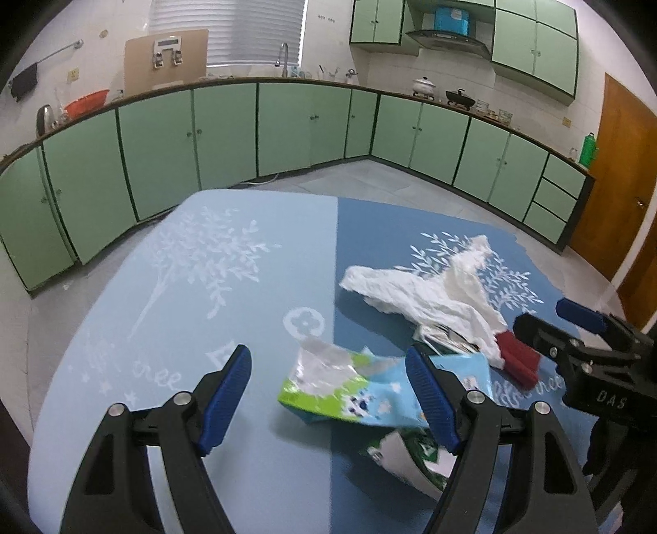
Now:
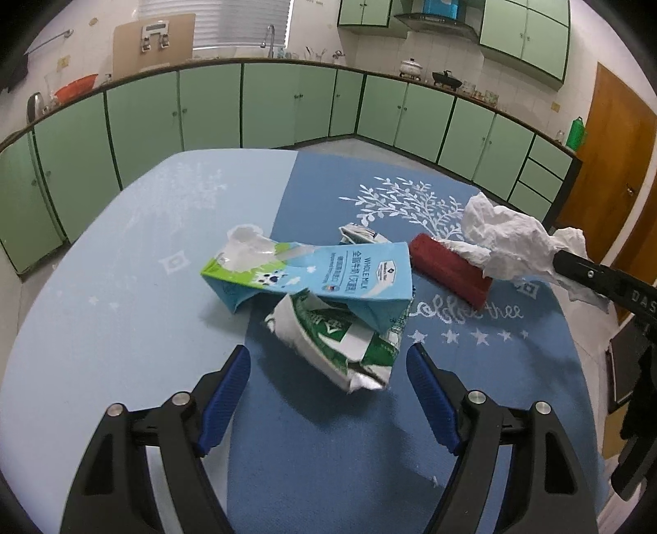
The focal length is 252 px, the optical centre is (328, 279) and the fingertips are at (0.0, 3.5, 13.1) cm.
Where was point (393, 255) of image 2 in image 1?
[475, 369]
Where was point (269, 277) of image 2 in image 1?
[357, 402]
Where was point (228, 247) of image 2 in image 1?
[301, 363]
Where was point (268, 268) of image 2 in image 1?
[351, 387]
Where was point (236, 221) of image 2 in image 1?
[289, 302]
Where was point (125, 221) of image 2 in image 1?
[150, 285]
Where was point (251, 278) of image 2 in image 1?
[339, 406]
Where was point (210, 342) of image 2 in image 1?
[290, 457]
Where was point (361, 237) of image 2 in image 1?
[440, 342]
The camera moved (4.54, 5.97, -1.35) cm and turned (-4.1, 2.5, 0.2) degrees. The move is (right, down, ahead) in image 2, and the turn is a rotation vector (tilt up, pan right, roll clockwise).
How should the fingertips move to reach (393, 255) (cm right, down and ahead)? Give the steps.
In image 1: (475, 369)
Lens distortion: too large to triangulate
Estimated depth ≈ 14.0 cm
Right of the camera = (x - centre x) * depth / focal length = (393 - 328) * 14.0 / 252 = 3.6 cm
Down from the camera = (y - centre y) * depth / focal length = (255 - 279) * 14.0 / 252 = -1.3 cm
Offset = (right, down, depth) - fingertips = (3.6, -1.3, 14.0) - (0.0, 3.5, 13.1) = (3.6, -4.8, 0.9) cm
Between the fingers? no
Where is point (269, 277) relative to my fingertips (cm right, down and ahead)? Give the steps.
In image 1: (357, 402)
Lens distortion: too large to triangulate
Estimated depth ≈ 13.8 cm
Right of the camera = (x - centre x) * depth / focal length = (269 - 328) * 13.8 / 252 = -3.2 cm
Down from the camera = (y - centre y) * depth / focal length = (277 - 279) * 13.8 / 252 = -0.1 cm
Offset = (right, down, depth) - fingertips = (-3.2, -0.1, 13.8) - (0.0, 3.5, 13.1) = (-3.2, -3.6, 0.7) cm
Between the fingers? no
